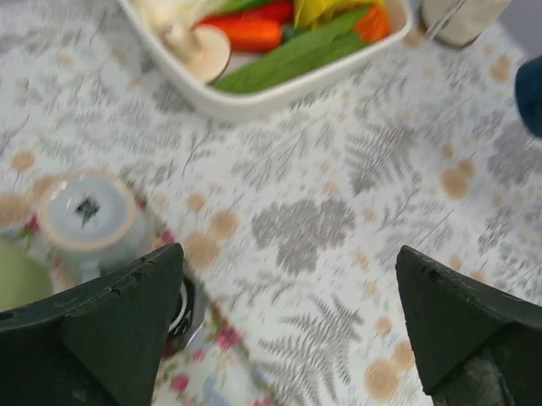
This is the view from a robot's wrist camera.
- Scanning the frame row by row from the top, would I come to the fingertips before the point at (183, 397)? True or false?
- True
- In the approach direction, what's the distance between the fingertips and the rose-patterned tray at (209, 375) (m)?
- 0.015m
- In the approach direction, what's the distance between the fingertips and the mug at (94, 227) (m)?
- 0.081m
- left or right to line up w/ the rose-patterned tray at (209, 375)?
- Left
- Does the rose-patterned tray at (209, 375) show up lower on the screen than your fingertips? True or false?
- True
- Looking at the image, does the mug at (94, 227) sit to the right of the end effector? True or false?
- False
